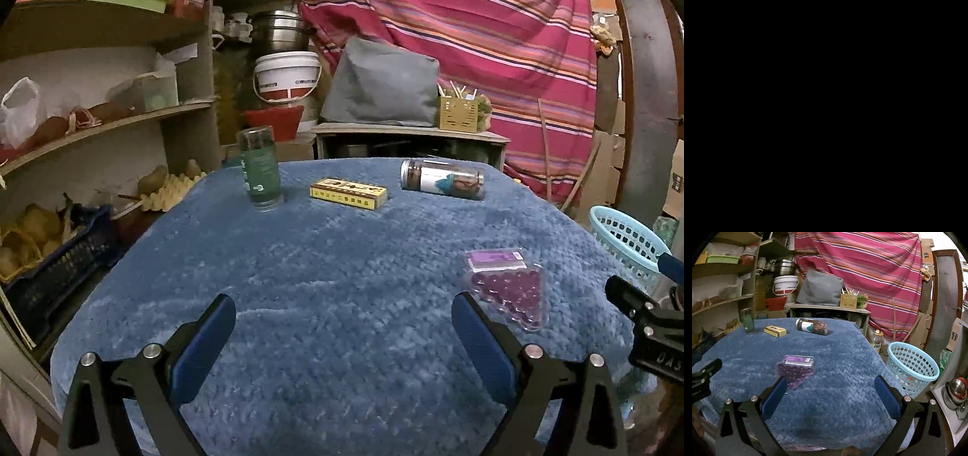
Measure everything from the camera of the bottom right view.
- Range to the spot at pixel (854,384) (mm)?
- roughly 203 mm
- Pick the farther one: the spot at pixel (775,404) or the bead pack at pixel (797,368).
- the bead pack at pixel (797,368)
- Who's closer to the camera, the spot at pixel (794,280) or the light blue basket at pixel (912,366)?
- the light blue basket at pixel (912,366)
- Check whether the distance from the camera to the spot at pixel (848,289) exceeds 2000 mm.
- no
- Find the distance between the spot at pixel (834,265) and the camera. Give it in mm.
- roughly 1023 mm
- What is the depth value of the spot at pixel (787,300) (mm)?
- roughly 1037 mm
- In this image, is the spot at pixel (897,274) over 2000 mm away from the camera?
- no
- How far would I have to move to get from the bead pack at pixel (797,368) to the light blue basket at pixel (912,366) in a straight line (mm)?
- roughly 506 mm
